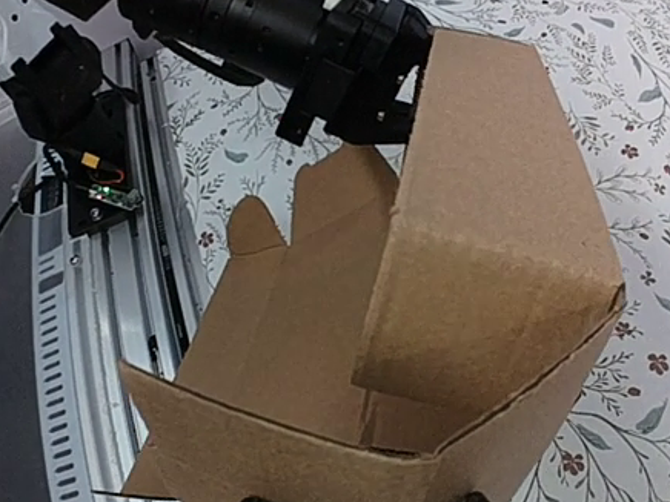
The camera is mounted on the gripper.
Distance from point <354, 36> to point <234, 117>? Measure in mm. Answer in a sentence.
The distance from point <234, 117> to point <354, 36> is 328 millimeters.
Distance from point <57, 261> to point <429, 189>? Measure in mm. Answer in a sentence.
The distance from point <429, 189> to point <57, 261> is 435 millimeters.
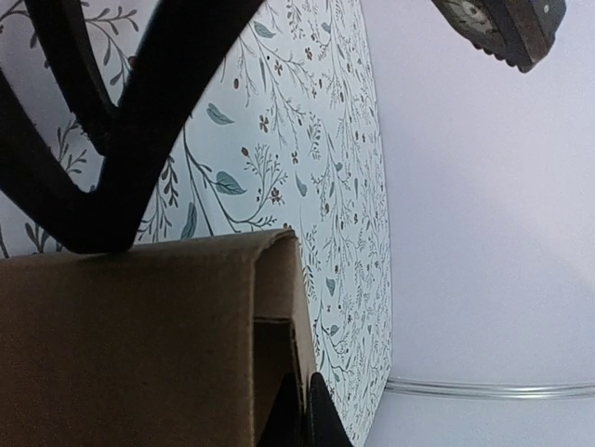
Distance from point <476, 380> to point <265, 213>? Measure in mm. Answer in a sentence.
The distance from point <265, 213> to point <476, 380> is 793 millimeters.
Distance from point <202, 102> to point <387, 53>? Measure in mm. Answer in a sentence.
The distance from point <387, 53> to point <202, 102> is 526 millimeters.
